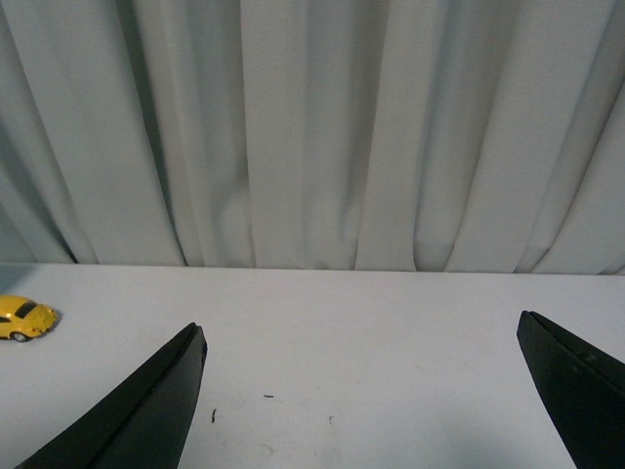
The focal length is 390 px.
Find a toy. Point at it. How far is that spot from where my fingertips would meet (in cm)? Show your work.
Where the fingertips would meet: pixel (343, 326), depth ≈ 10.0 cm
Toy: pixel (26, 319), depth ≈ 43.7 cm
Forward = object depth - fingertip depth = 43.7 - 10.0 = 33.7 cm
Right of the fingertips ≈ -33.2 cm
Down from the fingertips ≈ 6.8 cm
Distance = sqrt(forward^2 + right^2 + down^2) = sqrt(33.7^2 + (-33.2)^2 + 6.8^2) = 47.8 cm
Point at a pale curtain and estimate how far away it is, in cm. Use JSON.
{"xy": [312, 127], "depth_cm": 42.7}
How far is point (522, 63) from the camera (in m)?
0.37
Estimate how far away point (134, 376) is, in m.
0.08
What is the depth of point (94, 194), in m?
0.50
